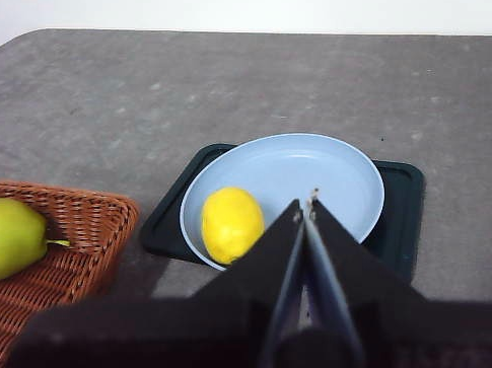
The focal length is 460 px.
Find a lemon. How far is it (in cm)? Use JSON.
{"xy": [232, 216], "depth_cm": 39.3}
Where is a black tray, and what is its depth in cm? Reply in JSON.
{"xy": [393, 240], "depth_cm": 42.1}
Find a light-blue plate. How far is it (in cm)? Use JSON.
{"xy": [278, 167], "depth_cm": 51.1}
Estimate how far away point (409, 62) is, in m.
0.700
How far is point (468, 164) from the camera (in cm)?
50.1
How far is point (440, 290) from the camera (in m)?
0.383
